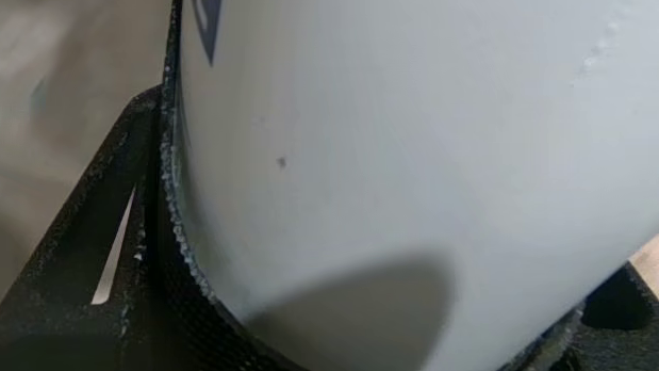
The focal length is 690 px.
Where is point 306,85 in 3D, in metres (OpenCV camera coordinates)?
(-0.002, -0.008, 0.053)

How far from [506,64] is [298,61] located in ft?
0.049

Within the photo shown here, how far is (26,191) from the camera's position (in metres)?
0.283

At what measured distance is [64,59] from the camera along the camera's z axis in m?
0.333

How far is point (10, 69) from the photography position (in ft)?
1.031

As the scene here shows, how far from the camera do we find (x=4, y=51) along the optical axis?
31.9cm

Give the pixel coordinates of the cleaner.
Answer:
(474, 109)

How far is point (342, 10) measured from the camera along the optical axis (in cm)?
4.7

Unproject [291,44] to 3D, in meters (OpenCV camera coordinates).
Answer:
(-0.003, -0.011, 0.051)

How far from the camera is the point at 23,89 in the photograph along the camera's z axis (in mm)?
313

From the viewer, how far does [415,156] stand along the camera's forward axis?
0.054 meters

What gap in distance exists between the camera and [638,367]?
8.4cm
